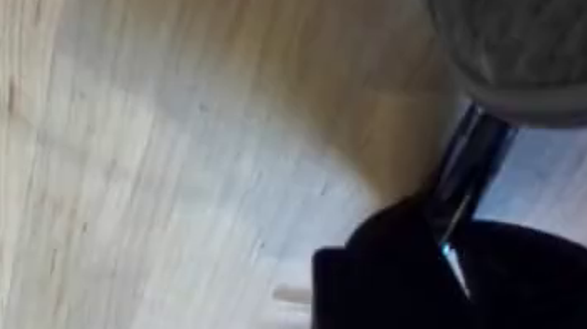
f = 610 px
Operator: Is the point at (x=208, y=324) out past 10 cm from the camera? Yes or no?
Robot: Yes
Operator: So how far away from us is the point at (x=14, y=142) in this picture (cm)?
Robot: Approx. 19.2 cm
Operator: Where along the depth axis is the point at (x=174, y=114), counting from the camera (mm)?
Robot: Approx. 187 mm
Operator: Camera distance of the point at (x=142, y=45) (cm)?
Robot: Approx. 17.5 cm
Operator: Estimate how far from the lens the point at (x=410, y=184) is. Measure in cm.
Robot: Approx. 20.5 cm
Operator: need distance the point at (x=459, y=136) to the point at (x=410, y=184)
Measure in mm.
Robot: Approx. 23 mm
